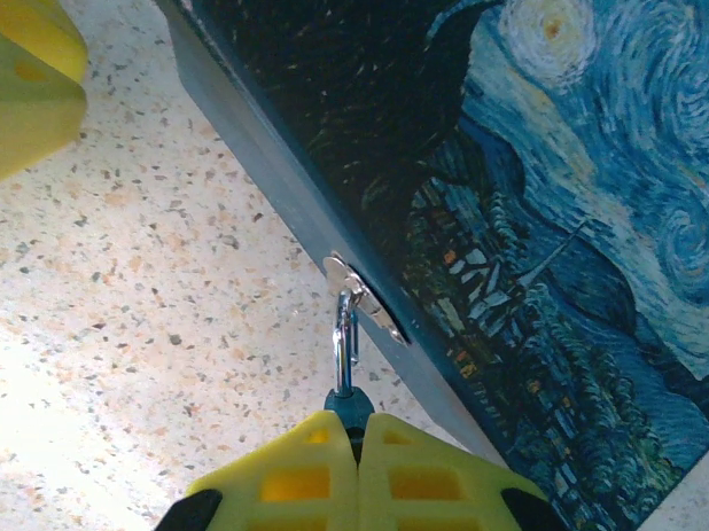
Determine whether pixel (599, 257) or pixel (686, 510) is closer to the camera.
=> Pixel (599, 257).
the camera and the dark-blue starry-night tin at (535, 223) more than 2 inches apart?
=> Yes.
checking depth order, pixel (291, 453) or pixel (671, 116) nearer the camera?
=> Pixel (291, 453).
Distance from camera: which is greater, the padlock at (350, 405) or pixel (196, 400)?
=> Pixel (196, 400).
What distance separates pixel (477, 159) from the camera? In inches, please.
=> About 3.6 inches.
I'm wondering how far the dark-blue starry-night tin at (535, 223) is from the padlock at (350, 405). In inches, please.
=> About 2.2 inches.
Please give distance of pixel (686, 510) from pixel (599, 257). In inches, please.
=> About 8.3 inches.
